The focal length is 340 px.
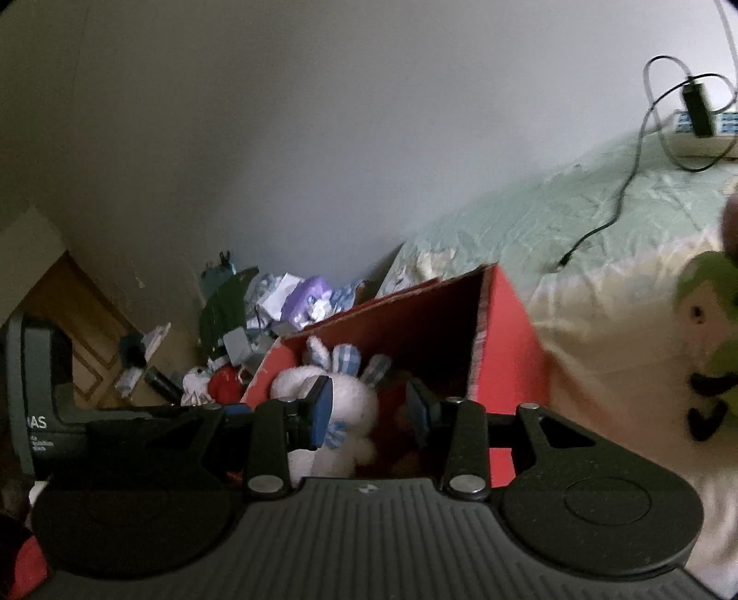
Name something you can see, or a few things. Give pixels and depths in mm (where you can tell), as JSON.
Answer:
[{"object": "dark mount", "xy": [37, 420]}, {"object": "box", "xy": [508, 323], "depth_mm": 221}]

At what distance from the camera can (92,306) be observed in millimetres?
1592

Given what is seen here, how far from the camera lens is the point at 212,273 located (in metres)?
1.037

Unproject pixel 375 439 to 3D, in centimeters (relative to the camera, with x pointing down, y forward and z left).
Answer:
(12.6, 28.8, -0.2)

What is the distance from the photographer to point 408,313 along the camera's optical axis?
1.005ft

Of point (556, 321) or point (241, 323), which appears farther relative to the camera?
point (241, 323)

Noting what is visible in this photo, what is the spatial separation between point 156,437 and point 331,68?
0.656 metres

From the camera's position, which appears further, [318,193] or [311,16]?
[318,193]

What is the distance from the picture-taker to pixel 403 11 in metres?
0.415

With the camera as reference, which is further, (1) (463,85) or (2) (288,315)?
(2) (288,315)

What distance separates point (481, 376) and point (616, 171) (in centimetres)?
45.1

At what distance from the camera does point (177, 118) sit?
2.304ft

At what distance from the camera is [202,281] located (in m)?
1.098

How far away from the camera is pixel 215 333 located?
30.69 inches

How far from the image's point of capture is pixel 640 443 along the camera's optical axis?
6.84 inches

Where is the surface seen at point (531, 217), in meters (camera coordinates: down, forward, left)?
(-0.126, 0.484, -0.249)

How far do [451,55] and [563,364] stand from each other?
0.498 m

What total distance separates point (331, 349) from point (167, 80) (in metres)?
0.813
